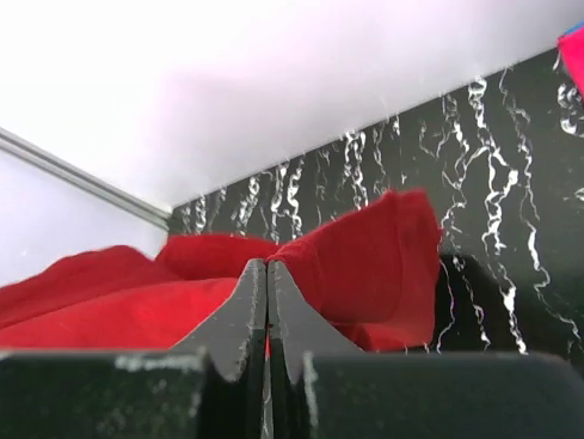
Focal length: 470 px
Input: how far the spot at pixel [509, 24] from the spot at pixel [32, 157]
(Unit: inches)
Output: 34.1 inches.
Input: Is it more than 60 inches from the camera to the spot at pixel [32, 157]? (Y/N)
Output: N.
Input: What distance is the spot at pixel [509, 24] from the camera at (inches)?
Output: 24.6 inches.
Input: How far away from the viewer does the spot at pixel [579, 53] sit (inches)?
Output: 20.9 inches.
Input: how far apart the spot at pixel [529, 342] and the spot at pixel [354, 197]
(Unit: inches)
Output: 13.4 inches.
